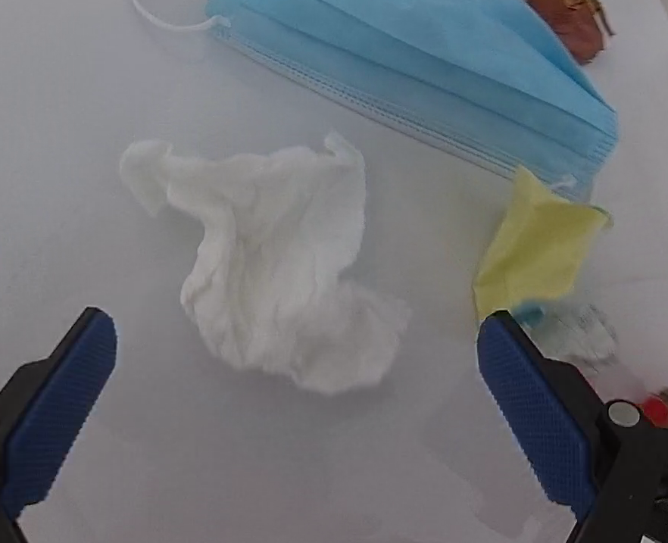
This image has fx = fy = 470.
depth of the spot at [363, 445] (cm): 15.6
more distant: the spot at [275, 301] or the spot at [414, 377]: spot at [414, 377]
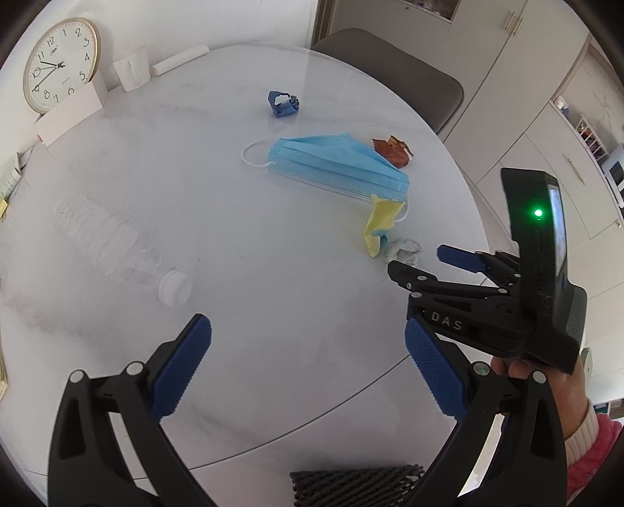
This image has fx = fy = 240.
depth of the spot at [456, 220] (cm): 29.2
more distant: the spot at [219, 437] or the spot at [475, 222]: spot at [475, 222]
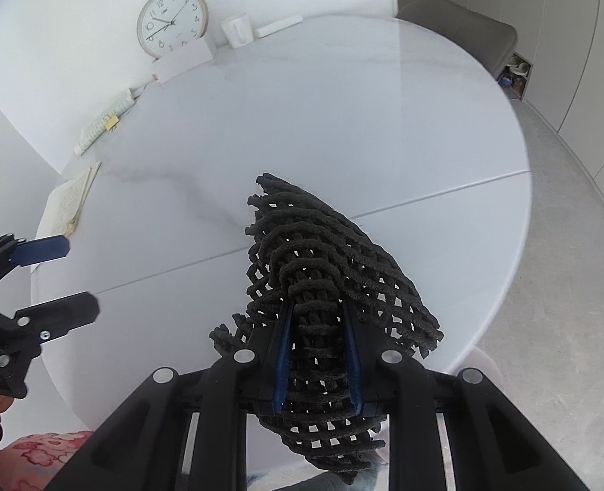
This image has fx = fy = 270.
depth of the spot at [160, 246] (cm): 32.2
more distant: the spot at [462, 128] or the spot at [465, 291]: spot at [462, 128]
